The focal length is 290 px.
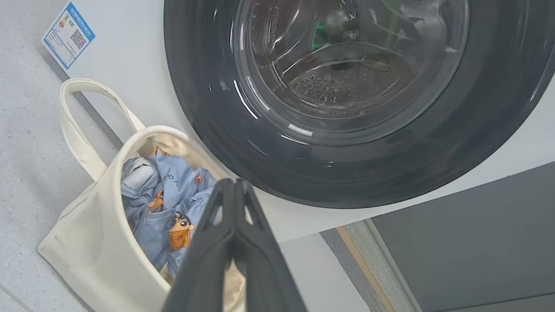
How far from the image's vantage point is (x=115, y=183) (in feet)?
1.11

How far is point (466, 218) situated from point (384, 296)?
631mm

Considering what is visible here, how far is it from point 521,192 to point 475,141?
58.94 inches

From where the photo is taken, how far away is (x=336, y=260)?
1538 millimetres

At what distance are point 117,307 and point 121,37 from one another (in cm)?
45.6

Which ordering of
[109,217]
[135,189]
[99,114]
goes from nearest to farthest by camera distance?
[109,217], [135,189], [99,114]

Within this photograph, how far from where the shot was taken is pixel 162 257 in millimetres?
406

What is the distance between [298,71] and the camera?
503 mm

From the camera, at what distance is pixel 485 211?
1650 mm

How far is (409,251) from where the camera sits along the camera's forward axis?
1903mm

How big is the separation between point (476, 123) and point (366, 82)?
159 mm

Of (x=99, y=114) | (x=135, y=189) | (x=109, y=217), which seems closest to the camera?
(x=109, y=217)

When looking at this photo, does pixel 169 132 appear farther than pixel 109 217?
Yes

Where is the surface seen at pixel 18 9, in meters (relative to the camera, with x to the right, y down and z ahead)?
(-0.541, -0.314, 0.553)

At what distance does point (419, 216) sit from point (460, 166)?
1500mm

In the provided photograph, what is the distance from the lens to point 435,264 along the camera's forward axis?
1877mm

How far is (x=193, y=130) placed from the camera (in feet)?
1.78

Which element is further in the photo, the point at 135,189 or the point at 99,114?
the point at 99,114

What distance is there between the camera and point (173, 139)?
504 millimetres

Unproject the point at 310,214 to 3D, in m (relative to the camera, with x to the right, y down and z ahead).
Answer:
(0.067, 0.121, 0.594)

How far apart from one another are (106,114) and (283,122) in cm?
36.9

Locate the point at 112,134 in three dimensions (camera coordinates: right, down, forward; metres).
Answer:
(-0.356, -0.049, 0.598)

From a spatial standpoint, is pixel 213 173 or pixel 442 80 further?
pixel 213 173
